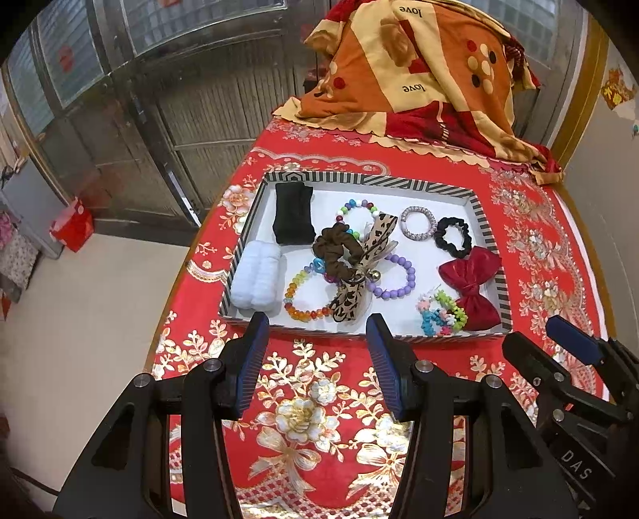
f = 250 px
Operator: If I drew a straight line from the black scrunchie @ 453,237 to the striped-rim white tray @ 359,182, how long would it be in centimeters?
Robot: About 16.1cm
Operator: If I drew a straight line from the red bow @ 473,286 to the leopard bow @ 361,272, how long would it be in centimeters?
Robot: About 14.1cm
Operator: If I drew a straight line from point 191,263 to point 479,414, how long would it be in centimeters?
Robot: About 32.9cm
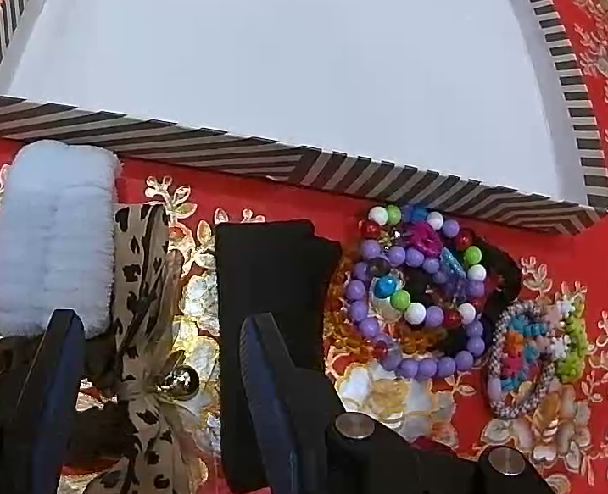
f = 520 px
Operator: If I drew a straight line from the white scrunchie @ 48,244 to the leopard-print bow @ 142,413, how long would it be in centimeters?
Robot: About 7.3cm
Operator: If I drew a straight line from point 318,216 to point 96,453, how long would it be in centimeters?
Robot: About 14.6cm
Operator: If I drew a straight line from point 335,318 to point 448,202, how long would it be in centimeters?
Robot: About 8.0cm
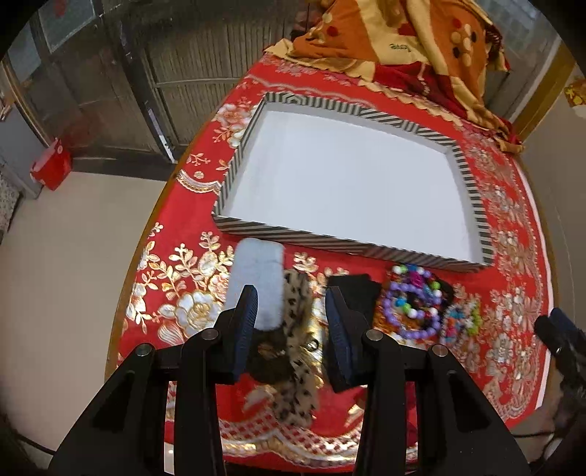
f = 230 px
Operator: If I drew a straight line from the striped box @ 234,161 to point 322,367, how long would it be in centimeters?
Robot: About 23.0cm
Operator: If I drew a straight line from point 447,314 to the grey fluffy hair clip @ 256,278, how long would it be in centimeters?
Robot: About 21.5cm
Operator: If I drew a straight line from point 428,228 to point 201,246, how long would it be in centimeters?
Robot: About 27.5cm
